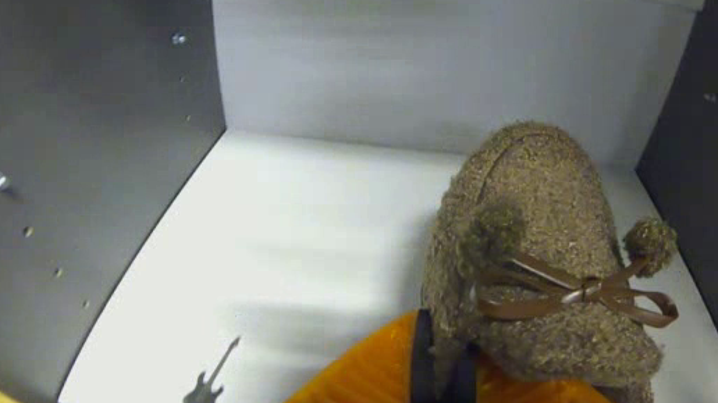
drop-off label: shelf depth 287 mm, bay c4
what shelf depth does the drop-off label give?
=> 287 mm
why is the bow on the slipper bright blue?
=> it isn't blue, the bow is brown
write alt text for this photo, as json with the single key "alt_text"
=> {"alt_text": "a fuzzy brown slipper with a bow and pom-poms at an orange gripper inside a white and grey compartment"}
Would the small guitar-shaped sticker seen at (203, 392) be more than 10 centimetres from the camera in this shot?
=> yes
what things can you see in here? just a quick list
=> fuzzy brown slipper, orange gripper fingers, guitar-shaped mark, white shelf floor, grey side walls
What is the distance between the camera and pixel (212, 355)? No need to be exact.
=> 21 centimetres
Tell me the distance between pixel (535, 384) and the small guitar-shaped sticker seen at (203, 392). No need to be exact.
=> 16 centimetres
